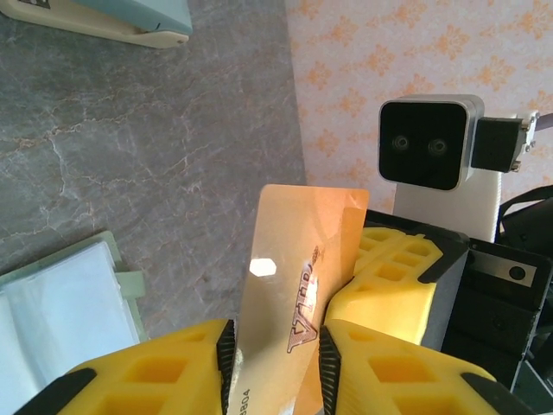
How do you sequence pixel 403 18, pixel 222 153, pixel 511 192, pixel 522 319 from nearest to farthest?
1. pixel 522 319
2. pixel 222 153
3. pixel 511 192
4. pixel 403 18

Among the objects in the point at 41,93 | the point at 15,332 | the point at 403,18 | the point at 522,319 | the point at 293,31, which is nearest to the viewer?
the point at 522,319

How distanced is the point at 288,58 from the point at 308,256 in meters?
0.627

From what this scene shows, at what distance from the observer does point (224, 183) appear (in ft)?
1.383

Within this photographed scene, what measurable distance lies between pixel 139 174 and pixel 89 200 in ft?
0.183

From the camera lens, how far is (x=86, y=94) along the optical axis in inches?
10.23

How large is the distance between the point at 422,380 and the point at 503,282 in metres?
0.114

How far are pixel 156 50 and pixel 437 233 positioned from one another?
307mm

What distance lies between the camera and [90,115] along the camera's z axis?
10.30 inches

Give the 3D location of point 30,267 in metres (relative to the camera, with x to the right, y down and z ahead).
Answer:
(-0.153, 0.037, 0.213)

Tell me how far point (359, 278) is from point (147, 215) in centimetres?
23.7

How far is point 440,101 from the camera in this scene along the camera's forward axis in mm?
150

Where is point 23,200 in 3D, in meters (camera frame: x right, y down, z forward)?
(-0.159, -0.005, 0.215)

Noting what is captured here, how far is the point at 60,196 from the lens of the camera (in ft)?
0.775

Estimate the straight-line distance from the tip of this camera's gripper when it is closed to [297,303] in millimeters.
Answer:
11

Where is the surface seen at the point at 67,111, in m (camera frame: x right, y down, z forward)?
(-0.149, -0.071, 0.245)

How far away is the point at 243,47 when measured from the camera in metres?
0.492

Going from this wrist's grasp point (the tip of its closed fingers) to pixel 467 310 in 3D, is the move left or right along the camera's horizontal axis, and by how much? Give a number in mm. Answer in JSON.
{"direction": "right", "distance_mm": 89}

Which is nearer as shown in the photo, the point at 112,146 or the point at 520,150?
the point at 520,150

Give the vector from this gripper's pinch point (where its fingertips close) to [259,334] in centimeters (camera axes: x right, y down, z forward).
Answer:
(-0.5, -0.2, -0.4)

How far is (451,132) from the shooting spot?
0.496ft

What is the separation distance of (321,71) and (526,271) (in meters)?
0.639

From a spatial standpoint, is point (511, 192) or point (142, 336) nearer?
point (142, 336)

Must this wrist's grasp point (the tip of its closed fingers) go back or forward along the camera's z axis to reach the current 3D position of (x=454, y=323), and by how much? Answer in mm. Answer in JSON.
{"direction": "forward", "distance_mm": 65}

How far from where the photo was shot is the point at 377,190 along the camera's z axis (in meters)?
0.685

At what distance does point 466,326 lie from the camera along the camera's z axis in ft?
0.511

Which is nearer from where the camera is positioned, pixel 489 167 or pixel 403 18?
pixel 489 167
